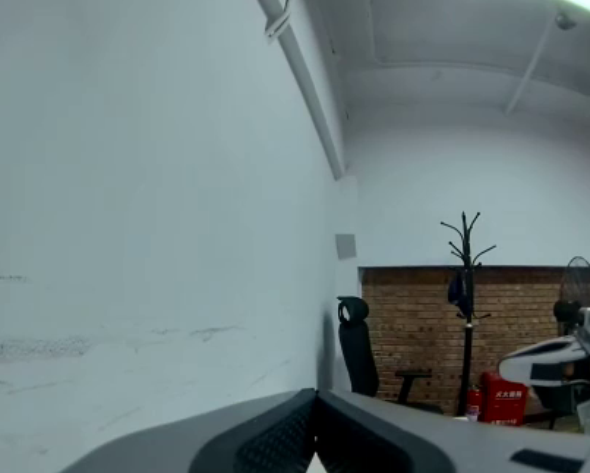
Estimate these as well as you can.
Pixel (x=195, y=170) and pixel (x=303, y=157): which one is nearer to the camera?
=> pixel (x=195, y=170)
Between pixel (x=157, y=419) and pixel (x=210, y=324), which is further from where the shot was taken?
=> pixel (x=210, y=324)
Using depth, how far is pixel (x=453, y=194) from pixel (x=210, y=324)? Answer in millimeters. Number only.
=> 2115
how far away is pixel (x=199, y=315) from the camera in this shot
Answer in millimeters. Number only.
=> 375
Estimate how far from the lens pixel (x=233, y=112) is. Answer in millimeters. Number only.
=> 535
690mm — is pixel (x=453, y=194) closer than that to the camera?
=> Nope.
